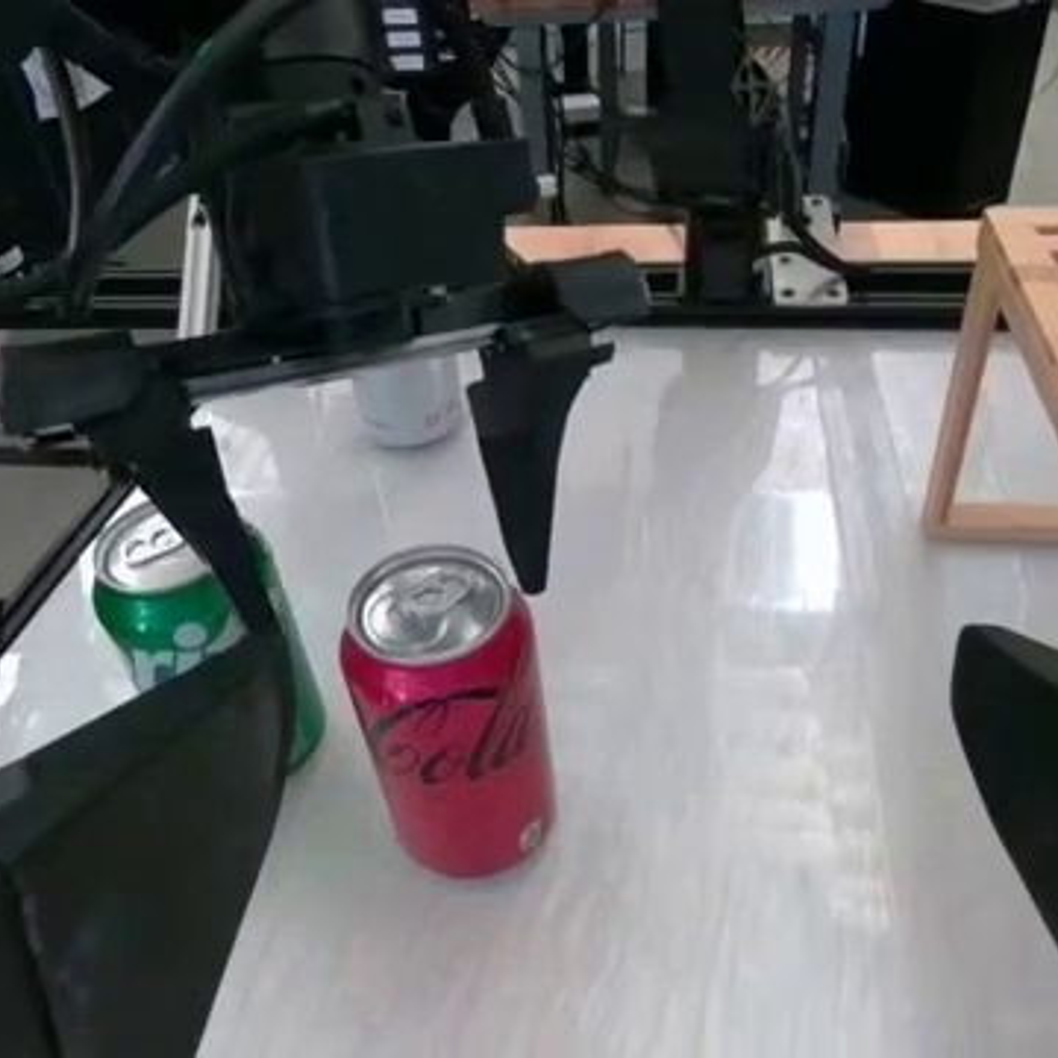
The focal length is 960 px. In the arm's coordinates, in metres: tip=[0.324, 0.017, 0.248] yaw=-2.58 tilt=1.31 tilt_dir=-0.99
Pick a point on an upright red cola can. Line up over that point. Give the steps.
Upright red cola can: at (448, 715)
Where the gripper would land: below the picture
Gap right in the picture ~ -0.049 m
Gap up in the picture ~ 0.125 m
Picture right, in the arm's axes = (cos(yaw), sin(yaw)) = (cos(-2.58), sin(-2.58)) = (-0.846, -0.533)
Picture up, in the arm's axes = (-sin(yaw), cos(yaw)) = (0.533, -0.846)
Move = gap right * picture right + gap up * picture up = -0.049 * (-0.846, -0.533) + 0.125 * (0.533, -0.846) = (0.108, -0.080) m
Goal = tip + move = (0.324, 0.017) + (0.108, -0.080) = (0.432, -0.063) m
Length of the move = sqrt(0.108**2 + (-0.080)**2) = 0.134 m
Lined up before the move (within 0.02 m)? 0.134 >= 0.02, so no
